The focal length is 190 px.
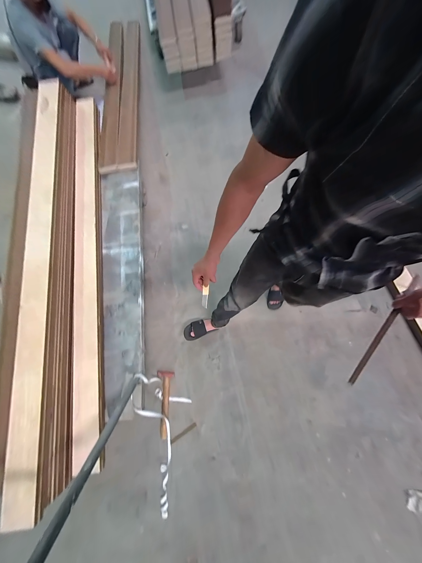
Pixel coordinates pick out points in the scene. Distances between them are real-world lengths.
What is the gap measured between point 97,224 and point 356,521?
2250mm

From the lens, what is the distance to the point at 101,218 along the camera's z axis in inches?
47.47

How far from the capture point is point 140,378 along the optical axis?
1.001 metres

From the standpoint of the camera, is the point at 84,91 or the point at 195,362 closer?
the point at 195,362

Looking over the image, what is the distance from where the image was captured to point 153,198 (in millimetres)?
1552

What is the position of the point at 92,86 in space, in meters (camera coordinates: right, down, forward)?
(-1.141, -1.888, 1.860)

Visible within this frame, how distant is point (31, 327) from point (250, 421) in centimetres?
125.9

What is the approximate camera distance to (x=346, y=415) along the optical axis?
1.118m

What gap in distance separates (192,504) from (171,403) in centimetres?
48.7

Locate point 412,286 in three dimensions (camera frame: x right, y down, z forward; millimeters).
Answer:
(610, 15, 583)

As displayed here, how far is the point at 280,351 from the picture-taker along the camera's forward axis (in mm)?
1276

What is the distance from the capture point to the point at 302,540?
104.1 centimetres

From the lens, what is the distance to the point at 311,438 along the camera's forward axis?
3.615 feet

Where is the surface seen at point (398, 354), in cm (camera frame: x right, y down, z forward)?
(114.8, 44.5, 117.7)

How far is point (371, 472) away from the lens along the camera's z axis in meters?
1.055

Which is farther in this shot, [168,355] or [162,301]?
[162,301]

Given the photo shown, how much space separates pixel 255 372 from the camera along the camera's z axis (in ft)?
4.095

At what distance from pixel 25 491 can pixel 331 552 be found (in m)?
1.499

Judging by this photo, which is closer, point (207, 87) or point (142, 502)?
point (142, 502)

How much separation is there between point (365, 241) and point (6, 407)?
1357 millimetres

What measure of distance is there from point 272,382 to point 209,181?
1.702 meters
